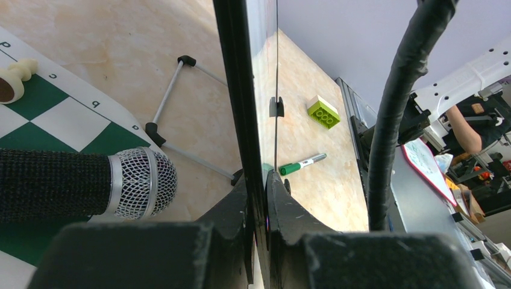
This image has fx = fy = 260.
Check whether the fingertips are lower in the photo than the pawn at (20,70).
yes
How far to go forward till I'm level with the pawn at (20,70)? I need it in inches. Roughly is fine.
3 in
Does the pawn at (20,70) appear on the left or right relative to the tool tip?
left
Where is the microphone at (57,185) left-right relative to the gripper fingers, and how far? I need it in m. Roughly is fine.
left 0.11 m
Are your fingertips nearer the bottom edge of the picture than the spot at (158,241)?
no
